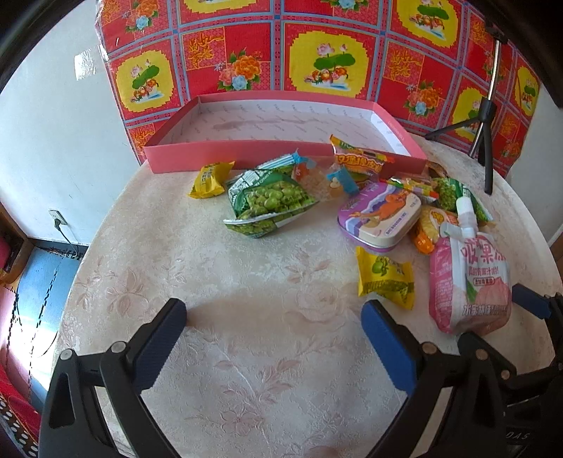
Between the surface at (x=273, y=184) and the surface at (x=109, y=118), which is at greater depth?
The surface at (x=109, y=118), it's more distant.
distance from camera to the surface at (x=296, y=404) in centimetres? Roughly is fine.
That's 8 centimeters.
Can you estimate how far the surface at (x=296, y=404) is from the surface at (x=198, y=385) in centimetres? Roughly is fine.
roughly 5 centimeters
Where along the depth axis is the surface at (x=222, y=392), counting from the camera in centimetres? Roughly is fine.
I'd estimate 9 centimeters.
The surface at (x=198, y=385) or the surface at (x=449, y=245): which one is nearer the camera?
The surface at (x=198, y=385) is nearer.
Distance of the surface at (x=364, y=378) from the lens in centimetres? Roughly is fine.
The camera is 9 centimeters from the surface at (x=364, y=378).
